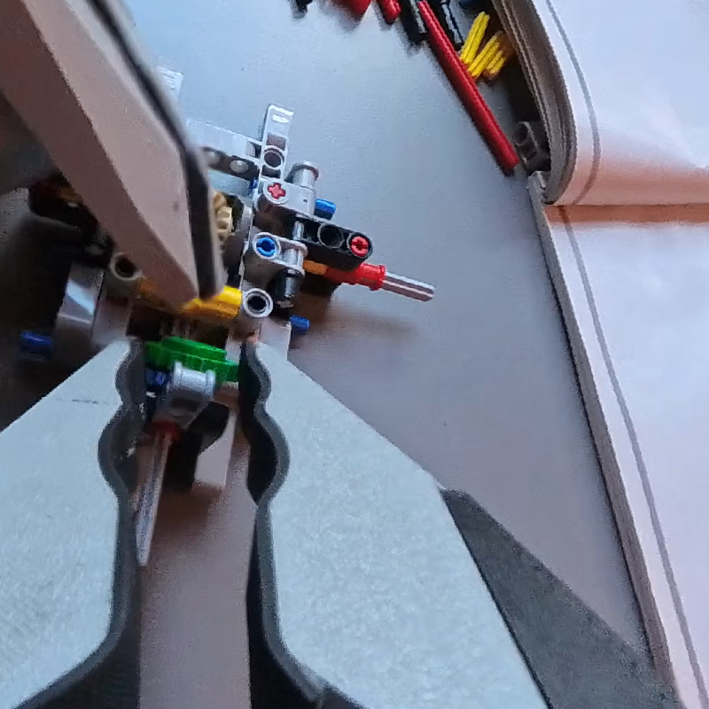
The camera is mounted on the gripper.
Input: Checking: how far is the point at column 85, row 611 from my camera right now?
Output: About 2.8 inches
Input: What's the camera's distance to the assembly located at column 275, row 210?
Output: About 7.1 inches
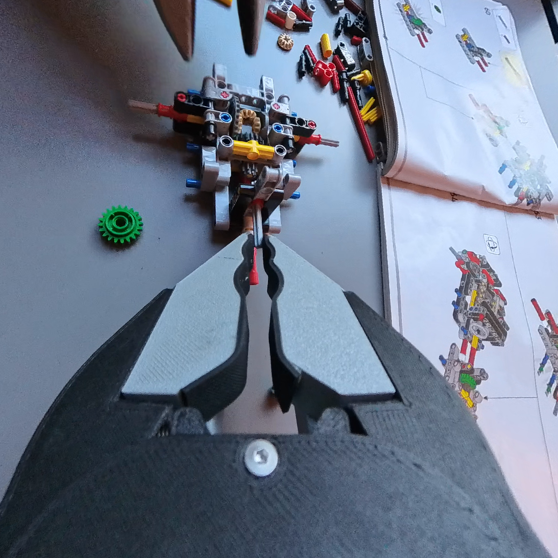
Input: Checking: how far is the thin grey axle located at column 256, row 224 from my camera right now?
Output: About 5.9 inches
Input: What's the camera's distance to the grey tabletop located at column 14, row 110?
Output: About 5.5 inches
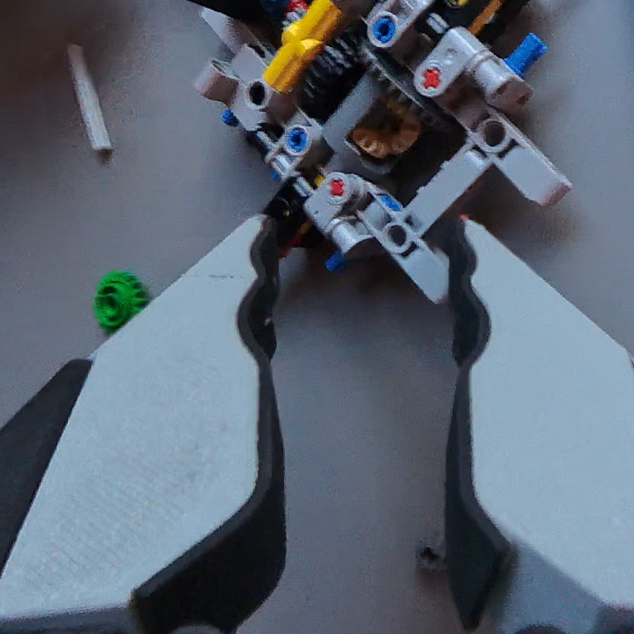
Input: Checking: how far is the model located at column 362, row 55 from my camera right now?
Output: About 5.9 inches
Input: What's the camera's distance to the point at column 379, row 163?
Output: About 6.4 inches
